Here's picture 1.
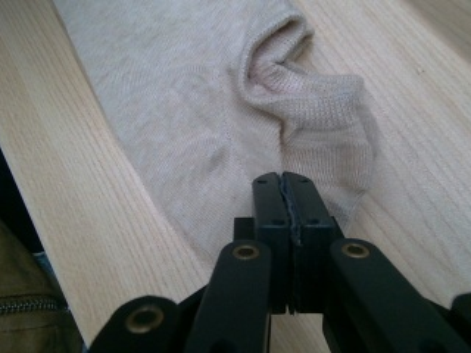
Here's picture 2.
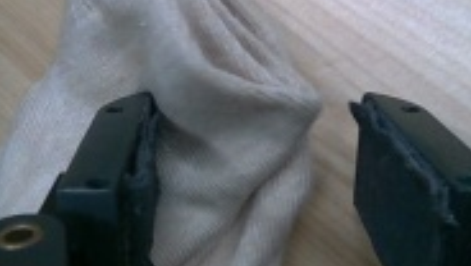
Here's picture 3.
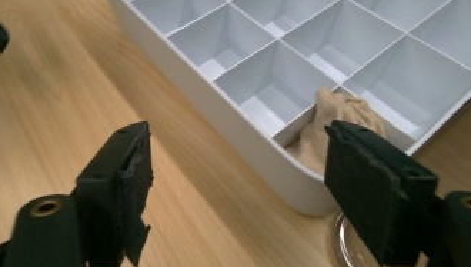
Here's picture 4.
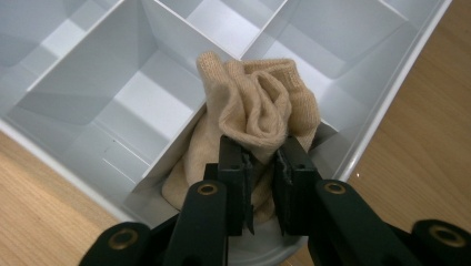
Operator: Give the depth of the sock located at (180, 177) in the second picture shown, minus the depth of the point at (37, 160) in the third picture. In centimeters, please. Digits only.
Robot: -16.3
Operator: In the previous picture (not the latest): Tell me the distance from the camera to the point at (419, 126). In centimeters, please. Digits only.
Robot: 26.9
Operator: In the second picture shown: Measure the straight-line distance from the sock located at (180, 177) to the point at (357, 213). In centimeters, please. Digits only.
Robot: 3.7
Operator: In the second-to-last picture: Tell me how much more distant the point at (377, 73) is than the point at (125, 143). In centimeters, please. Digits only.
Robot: 18.7
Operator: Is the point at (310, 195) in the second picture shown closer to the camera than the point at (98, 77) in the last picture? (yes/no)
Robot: yes
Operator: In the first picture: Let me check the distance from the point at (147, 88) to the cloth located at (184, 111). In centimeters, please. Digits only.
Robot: 2.1
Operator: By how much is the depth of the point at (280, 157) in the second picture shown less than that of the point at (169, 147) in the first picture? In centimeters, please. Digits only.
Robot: 3.5
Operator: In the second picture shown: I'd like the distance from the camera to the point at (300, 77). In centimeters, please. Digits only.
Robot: 11.3
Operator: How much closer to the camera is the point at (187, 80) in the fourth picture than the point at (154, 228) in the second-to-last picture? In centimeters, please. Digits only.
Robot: 6.2
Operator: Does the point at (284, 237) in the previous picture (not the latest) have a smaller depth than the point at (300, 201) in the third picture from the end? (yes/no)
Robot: no
